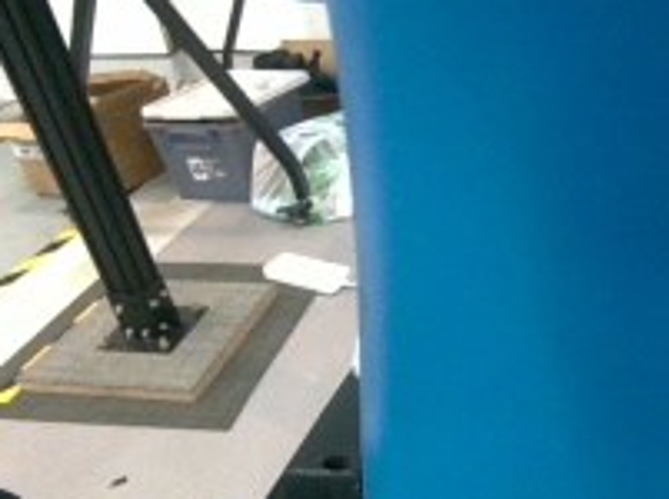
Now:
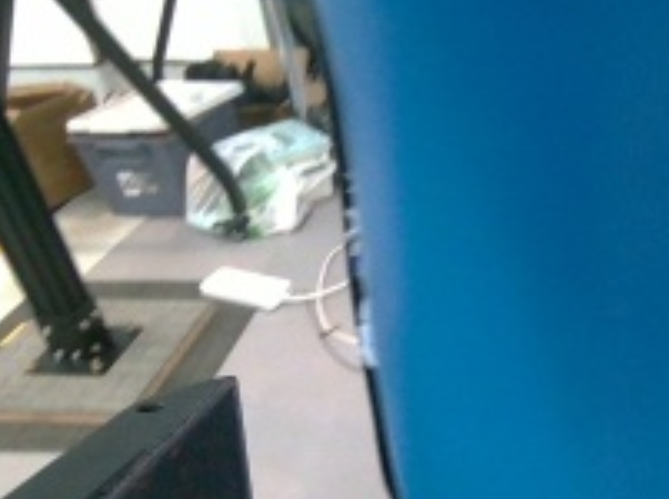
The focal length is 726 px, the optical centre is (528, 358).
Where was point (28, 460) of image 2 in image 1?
[98, 431]
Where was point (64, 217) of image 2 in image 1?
[138, 200]
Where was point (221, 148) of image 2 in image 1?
[286, 135]
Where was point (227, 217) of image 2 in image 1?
[291, 203]
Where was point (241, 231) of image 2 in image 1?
[303, 217]
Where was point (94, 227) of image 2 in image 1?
[165, 211]
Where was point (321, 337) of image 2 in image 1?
hidden
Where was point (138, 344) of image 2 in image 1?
[203, 324]
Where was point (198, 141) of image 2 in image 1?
[264, 128]
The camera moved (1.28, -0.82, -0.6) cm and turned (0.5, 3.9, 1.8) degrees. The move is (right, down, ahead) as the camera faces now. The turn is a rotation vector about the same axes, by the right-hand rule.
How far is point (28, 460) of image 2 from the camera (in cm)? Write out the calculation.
Match in image 1: (98, 431)
Lens distortion: small
With the camera's turn undone = (98, 431) rotated by (-0.5, -3.9, -1.8) degrees = (31, 456)
Shift in y = 456 - 460 = -4 px, too small to triangulate
Depth by eye ≈ 135.8 cm
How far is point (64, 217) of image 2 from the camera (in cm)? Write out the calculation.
Match in image 1: (138, 200)
Lens distortion: small
With the camera's turn undone = (138, 200) rotated by (-0.5, -3.9, -1.8) degrees = (68, 214)
Shift in x = 68 - 64 = 4 px, too small to triangulate
Depth by eye ≈ 219.8 cm
